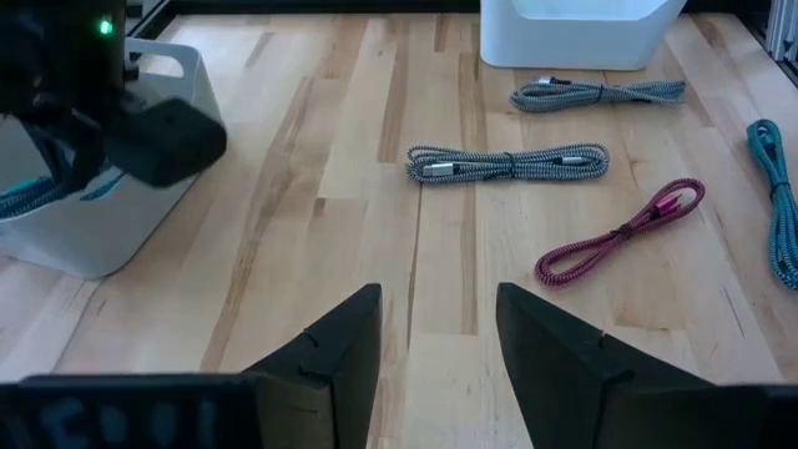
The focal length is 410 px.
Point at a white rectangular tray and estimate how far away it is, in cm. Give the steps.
Location: (580, 30)
Edges: (480, 35), (663, 35)
Size in pixels = 663 - 480 = 183 px
Real size ≈ 18.2 cm
Distance from the camera = focal length × real size / size in pixels = 410 × 18.2 / 183 = 40.8 cm
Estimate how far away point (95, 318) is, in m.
0.283
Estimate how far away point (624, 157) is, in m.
0.355
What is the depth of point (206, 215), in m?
0.337
